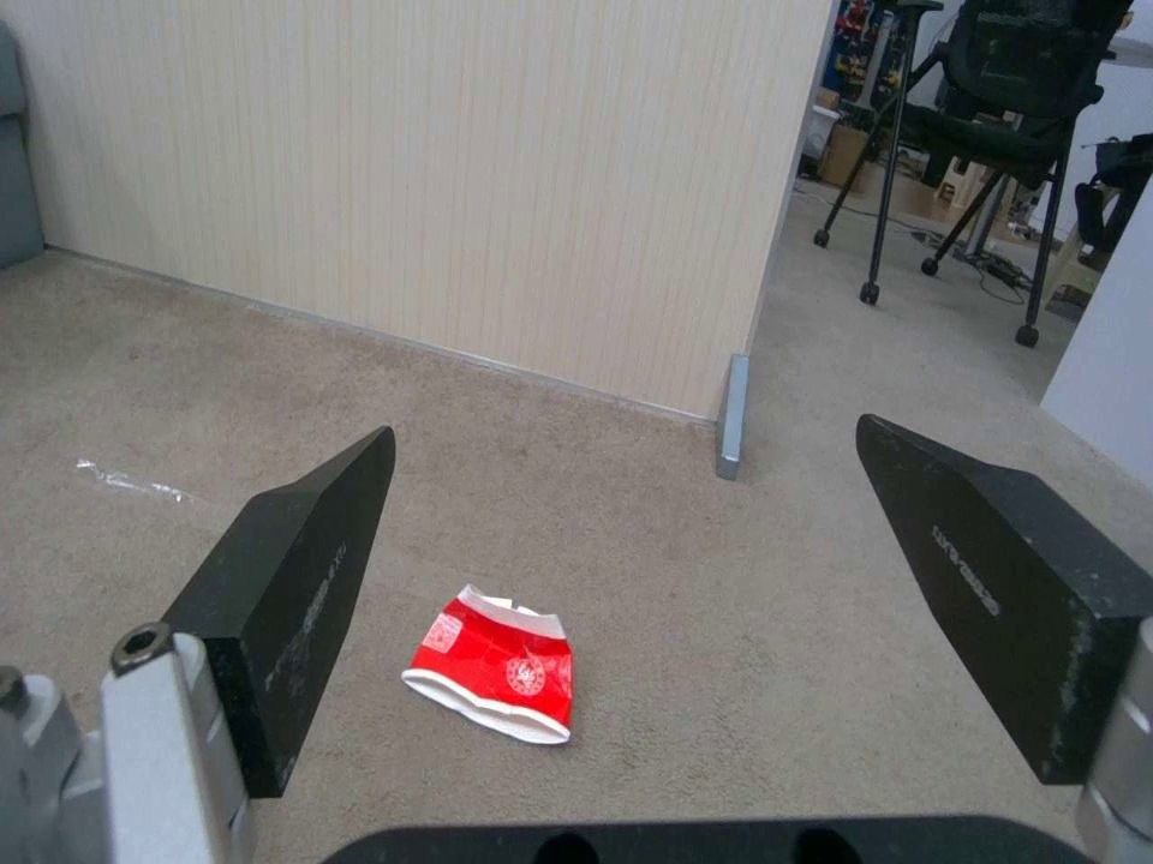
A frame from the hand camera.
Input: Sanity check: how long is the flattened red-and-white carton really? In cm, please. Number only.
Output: 15.6
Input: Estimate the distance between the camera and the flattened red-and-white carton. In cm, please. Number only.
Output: 58.3
